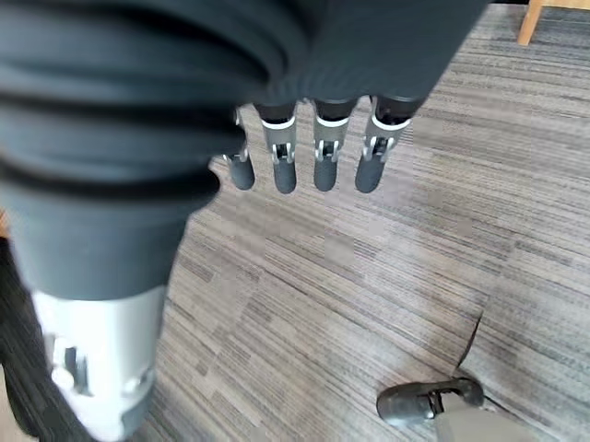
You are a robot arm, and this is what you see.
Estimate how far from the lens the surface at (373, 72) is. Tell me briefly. About 2.9 inches from the camera.
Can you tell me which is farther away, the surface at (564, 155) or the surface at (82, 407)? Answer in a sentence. My answer is the surface at (564, 155).
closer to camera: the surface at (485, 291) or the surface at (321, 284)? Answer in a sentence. Pretty sure it's the surface at (485, 291).
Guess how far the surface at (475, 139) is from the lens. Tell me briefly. Roughly 22.4 inches.
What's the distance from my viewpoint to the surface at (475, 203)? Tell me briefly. Around 21.3 inches.
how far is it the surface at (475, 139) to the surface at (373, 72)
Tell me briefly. 24.7 inches
